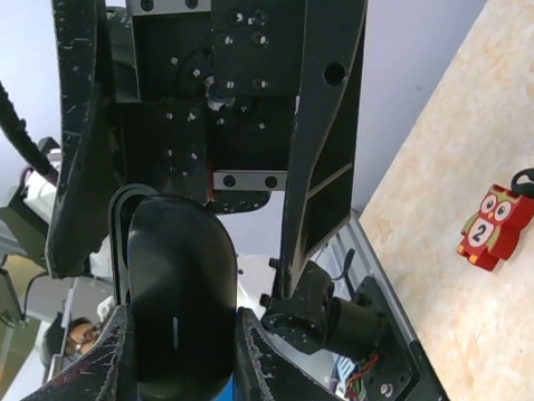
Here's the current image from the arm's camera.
How long does the owl block measure from end to end? A rough figure will do. Answer: Approximately 0.07 meters
gripper aperture needed for the owl block? A rough figure will do. Answer: Approximately 0.04 meters
